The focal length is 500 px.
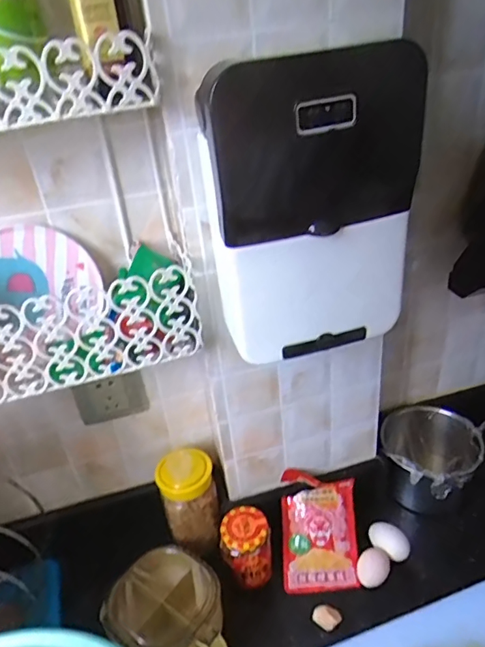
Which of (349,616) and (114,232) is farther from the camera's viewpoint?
(349,616)

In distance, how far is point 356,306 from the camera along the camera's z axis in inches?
21.27

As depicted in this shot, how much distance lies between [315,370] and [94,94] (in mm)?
422

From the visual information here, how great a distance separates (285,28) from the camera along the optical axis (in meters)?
0.457

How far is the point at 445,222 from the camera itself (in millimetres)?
717

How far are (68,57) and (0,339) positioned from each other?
0.268m

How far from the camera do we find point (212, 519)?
740mm

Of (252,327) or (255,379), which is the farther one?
(255,379)

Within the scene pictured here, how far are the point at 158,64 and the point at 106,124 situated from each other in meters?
0.112

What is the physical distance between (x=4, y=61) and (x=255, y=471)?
58.3cm

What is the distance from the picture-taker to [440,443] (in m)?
0.910

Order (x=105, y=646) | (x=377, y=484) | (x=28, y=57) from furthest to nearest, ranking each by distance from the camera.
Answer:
(x=377, y=484) > (x=105, y=646) > (x=28, y=57)

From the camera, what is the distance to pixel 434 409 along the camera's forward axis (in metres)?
0.877

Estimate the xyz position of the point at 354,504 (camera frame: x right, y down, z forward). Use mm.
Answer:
(179, 288, 790)

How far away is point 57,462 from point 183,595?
0.260 meters

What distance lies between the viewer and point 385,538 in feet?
2.443

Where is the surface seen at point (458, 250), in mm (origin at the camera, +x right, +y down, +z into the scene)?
(326, -109, 747)

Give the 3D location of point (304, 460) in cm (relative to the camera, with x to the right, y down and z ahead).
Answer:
(9.5, 21.2, 76.8)

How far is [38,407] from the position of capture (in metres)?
0.674

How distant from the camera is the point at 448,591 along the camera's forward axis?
0.708 m

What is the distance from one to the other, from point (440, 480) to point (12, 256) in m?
0.670

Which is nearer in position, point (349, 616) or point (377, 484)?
point (349, 616)

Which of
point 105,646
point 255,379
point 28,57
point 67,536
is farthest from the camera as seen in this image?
point 67,536
